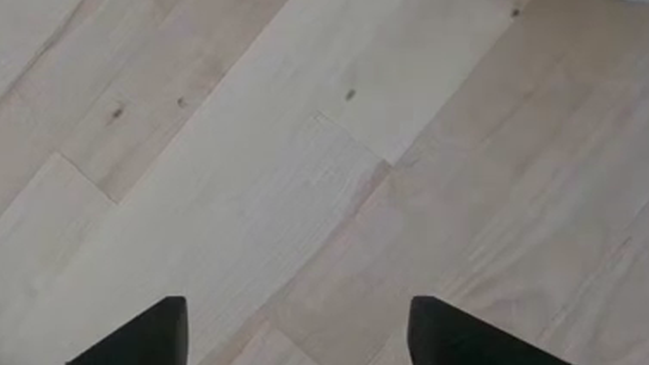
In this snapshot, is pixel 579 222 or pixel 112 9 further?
pixel 112 9

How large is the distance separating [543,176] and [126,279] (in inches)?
7.75

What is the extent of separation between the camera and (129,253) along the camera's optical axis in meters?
0.260

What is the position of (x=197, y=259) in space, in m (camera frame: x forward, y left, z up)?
(0.258, 0.061, -0.036)

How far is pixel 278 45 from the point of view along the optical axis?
0.282 metres

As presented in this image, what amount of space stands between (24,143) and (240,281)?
0.450 ft

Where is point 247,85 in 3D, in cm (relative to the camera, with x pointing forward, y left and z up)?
(27.8, 3.9, 4.8)

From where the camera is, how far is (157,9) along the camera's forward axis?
29.0cm

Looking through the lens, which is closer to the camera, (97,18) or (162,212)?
(162,212)

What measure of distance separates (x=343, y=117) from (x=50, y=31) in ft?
0.543

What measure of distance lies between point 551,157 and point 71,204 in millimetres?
228

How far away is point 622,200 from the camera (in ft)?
0.841

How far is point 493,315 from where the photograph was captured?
0.247 meters

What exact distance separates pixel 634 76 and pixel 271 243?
17.8 centimetres

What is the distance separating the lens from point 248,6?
0.944ft

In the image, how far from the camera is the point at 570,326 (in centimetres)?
24.5

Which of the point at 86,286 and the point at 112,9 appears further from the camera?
the point at 112,9

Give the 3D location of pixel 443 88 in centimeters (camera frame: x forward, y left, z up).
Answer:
(27.2, -5.4, 4.3)

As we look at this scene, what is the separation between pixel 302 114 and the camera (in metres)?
0.273

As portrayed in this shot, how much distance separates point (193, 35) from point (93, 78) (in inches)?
2.25

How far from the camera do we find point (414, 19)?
28.1 centimetres
